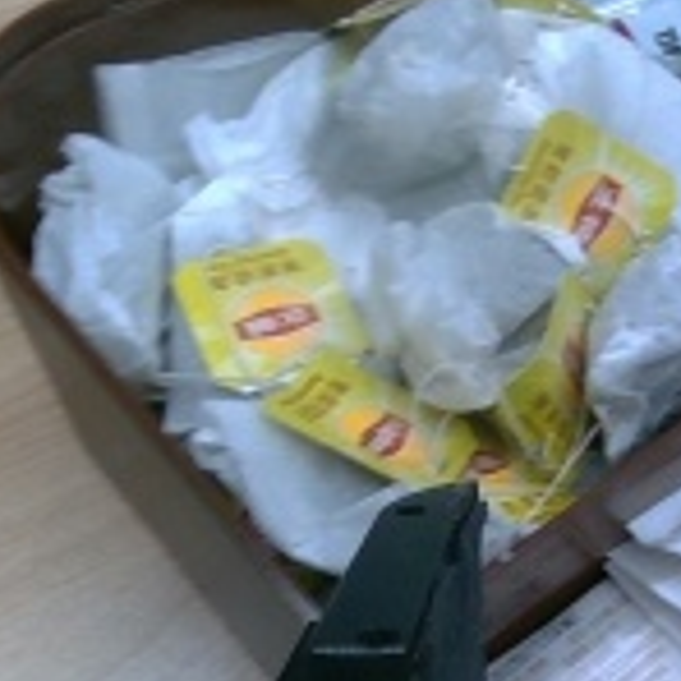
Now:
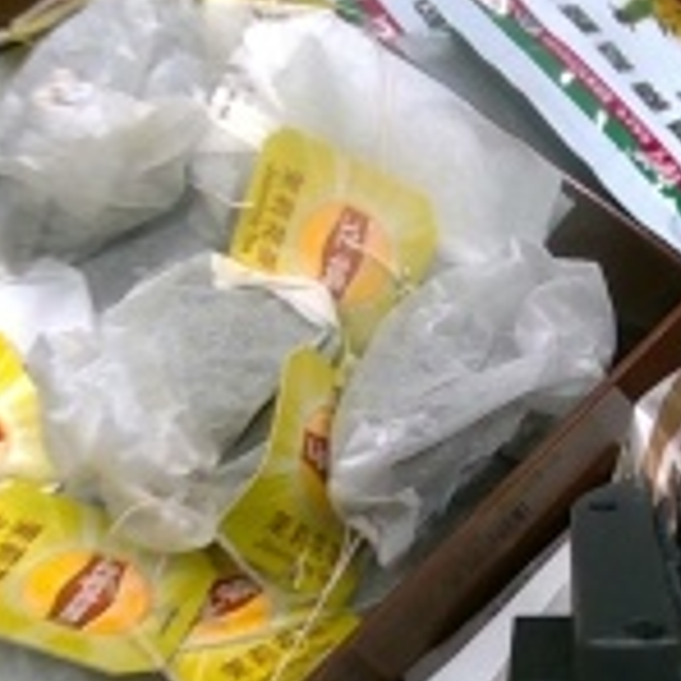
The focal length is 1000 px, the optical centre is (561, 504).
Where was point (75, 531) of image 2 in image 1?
[373, 394]
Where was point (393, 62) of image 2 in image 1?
[655, 68]
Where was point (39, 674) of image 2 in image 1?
[352, 483]
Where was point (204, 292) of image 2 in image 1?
[488, 228]
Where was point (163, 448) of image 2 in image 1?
[470, 324]
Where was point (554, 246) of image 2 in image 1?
out of view
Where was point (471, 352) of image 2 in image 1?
out of view
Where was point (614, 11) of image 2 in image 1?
out of view
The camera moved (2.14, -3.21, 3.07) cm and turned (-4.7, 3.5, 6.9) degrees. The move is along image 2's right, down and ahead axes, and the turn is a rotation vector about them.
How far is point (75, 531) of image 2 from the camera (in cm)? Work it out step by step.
Match in image 1: (373, 394)
Lens distortion: small
With the camera's turn undone = (373, 394) rotated by (4.7, -3.5, -6.9) degrees = (289, 336)
Disparity in x = 289 − 75 = 214 px
Pixels from centre = 289 − 561 = -272 px
Depth = (focal length × move right − pixels from centre × move ahead) / disparity = (1000 × 2.14 − (-272) × 3.07) / 214 = (2140 − (-835.04)) / 214 = 2975.04 / 214 = 13.9 cm
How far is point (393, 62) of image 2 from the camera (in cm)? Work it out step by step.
Match in image 1: (655, 68)
Lens distortion: small
With the camera's turn undone = (655, 68) rotated by (4.7, -3.5, -6.9) degrees = (536, -37)
Disparity in x = 536 − 393 = 143 px
Pixels from centre = 536 − 561 = -25 px
Depth = (focal length × move right − pixels from centre × move ahead) / disparity = (1000 × 2.14 − (-25) × 3.07) / 143 = (2140 − (-76.75)) / 143 = 2216.75 / 143 = 15.5 cm
